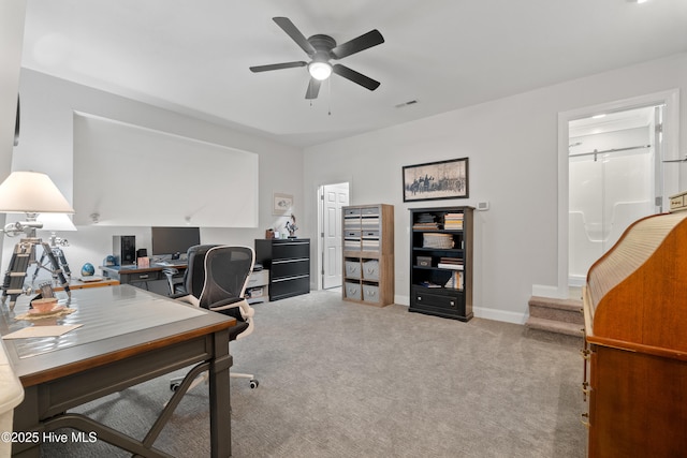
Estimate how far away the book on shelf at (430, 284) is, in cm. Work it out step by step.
Endpoints: (421, 282), (440, 287)
True size ≈ 28.4 cm
Size in pixels = √((440 − 421)² + (287 − 282)²) = 20 px
Focal length ≈ 300 px
Distance = focal length × true size / size in pixels = 300 × 28.4 / 20 = 426.0 cm
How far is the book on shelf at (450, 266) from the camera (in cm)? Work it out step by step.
Endpoints: (437, 266), (463, 266)
True size ≈ 35.4 cm
Size in pixels = 463 − 437 = 26 px
Distance = focal length × true size / size in pixels = 300 × 35.4 / 26 = 408.5 cm
